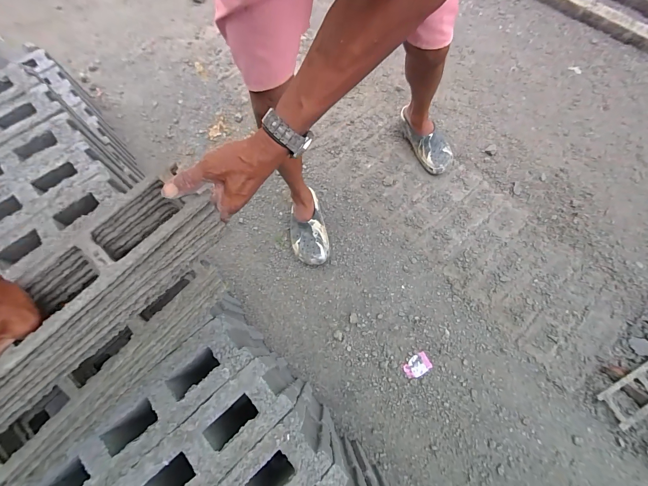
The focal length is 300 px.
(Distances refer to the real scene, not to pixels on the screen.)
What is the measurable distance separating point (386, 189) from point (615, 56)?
1.177 metres

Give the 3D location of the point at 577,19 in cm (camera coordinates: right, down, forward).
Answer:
(112.7, -99.0, 134.0)

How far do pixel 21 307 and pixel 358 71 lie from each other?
0.405 m

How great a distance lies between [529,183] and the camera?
106.5cm

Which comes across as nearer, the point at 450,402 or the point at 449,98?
the point at 450,402

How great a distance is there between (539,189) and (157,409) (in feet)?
4.110

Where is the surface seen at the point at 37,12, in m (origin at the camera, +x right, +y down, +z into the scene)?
(-1.340, -1.078, 1.413)

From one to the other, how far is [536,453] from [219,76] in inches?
65.05

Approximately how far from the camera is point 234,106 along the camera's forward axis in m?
1.190

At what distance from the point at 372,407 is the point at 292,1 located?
92.5cm

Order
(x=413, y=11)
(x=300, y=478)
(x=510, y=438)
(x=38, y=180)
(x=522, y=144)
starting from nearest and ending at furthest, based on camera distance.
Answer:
(x=413, y=11) < (x=300, y=478) < (x=38, y=180) < (x=510, y=438) < (x=522, y=144)

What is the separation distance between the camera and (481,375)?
85.6cm

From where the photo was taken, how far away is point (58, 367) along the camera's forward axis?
0.328 metres

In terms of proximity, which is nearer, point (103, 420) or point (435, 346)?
point (103, 420)

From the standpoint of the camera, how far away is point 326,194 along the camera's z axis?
1042mm

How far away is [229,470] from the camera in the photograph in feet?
1.453

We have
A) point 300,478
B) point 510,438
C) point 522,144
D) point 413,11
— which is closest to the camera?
point 413,11

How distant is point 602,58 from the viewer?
4.150 feet

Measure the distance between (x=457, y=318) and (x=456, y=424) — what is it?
0.283 meters

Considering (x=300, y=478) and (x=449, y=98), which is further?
(x=449, y=98)

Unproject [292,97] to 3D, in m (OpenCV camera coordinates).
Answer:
(-0.033, -0.152, 0.314)

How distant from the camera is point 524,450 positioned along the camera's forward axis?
800mm

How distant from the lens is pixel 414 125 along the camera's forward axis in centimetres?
99.0
